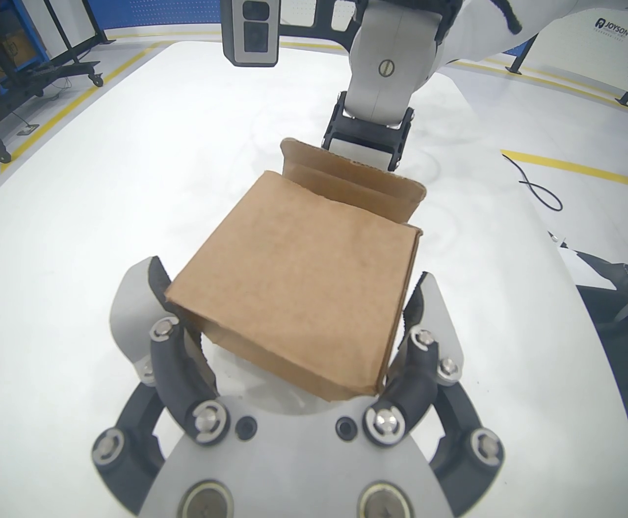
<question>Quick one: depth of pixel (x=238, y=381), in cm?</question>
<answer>Depth: 14.6 cm.</answer>
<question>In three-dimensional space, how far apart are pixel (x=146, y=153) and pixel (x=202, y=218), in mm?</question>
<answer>I get 128 mm.</answer>
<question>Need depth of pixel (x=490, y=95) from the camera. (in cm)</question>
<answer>About 187.6 cm from the camera.</answer>
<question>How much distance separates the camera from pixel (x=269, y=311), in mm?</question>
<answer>89 mm.</answer>
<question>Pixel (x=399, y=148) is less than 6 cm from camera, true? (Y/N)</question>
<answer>N</answer>
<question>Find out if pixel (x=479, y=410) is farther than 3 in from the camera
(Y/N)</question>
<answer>Y</answer>
